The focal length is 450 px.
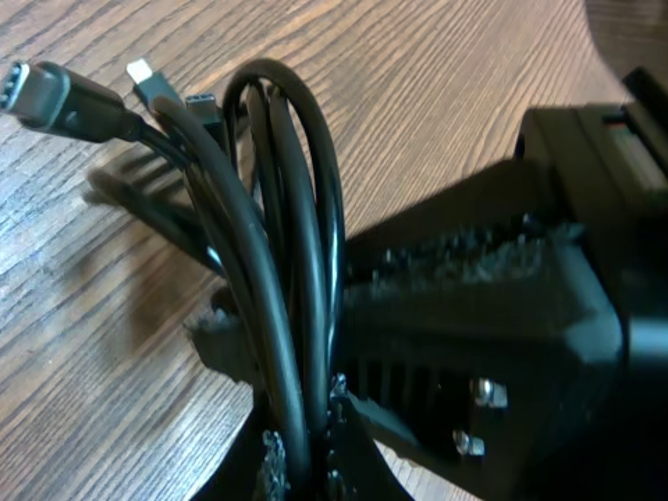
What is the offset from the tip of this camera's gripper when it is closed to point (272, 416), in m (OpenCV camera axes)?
(-0.005, -0.006, -0.018)

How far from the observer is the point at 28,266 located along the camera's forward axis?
17.3 centimetres

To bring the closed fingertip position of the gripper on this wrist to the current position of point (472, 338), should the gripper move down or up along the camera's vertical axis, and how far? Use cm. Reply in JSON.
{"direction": "up", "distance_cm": 2.0}

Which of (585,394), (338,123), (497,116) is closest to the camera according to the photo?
(585,394)

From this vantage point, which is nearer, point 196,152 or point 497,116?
point 196,152

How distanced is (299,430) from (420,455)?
4.8 cm

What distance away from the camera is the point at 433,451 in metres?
0.103

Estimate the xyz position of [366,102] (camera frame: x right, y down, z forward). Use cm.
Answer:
(2.1, -9.9, 30.3)

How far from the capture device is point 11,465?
0.159m

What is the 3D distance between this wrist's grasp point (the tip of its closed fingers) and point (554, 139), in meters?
0.077

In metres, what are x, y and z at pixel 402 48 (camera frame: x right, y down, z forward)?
(0.050, -0.150, 0.336)

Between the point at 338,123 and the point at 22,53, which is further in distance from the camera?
the point at 338,123

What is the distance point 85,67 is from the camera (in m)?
0.199

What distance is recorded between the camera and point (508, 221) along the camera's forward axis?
8.6 cm

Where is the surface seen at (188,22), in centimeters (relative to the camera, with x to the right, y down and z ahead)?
(-7.7, -12.0, 23.4)

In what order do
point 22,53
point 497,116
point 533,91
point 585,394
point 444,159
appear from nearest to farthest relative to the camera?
1. point 585,394
2. point 22,53
3. point 444,159
4. point 497,116
5. point 533,91

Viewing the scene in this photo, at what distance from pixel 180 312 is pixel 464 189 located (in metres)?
0.154

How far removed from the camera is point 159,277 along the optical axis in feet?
0.667

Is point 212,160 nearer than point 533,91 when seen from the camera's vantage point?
Yes

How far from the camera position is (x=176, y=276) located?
20.8 cm

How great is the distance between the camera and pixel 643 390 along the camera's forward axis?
0.068 metres

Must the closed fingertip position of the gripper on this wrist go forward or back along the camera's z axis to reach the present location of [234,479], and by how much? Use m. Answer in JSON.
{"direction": "back", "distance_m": 0.037}

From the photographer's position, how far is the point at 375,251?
9.4cm

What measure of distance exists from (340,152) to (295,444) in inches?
9.06

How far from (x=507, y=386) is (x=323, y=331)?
3.2 cm

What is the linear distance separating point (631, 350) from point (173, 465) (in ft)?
0.618

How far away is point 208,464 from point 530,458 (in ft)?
0.526
